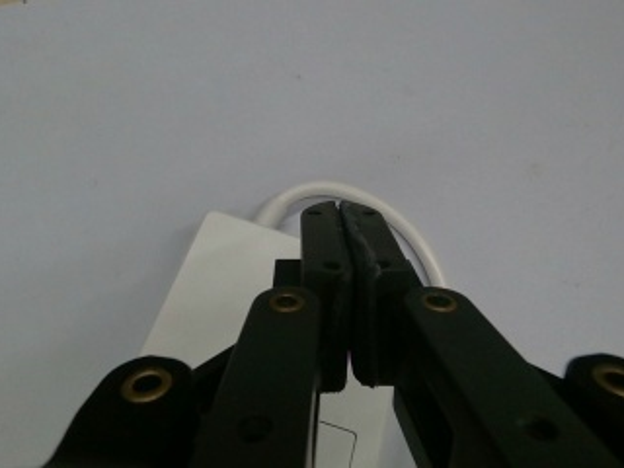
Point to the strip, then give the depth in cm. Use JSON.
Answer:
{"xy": [217, 279], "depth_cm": 15.6}

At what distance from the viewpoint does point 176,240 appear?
0.19m

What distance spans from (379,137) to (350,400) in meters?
0.14

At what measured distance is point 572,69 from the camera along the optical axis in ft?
0.92

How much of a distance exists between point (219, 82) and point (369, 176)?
98 millimetres

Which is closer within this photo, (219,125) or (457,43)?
(219,125)

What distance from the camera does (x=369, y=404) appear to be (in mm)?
142

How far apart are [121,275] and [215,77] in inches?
4.81

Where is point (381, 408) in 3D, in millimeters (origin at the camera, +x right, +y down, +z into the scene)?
(23, 59, 142)

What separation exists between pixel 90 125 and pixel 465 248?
0.635 feet

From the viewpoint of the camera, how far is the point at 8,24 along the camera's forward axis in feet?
0.76

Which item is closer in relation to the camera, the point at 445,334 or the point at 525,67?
the point at 445,334

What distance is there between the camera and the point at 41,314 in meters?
0.17

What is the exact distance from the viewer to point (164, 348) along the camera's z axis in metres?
0.14

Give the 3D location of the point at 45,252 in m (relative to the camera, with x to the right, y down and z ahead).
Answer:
(-0.112, 0.008, 0.176)

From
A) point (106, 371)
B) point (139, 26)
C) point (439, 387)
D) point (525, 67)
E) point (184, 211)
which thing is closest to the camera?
point (439, 387)

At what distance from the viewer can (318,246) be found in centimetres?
8.8

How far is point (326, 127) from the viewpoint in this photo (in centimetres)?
22.8
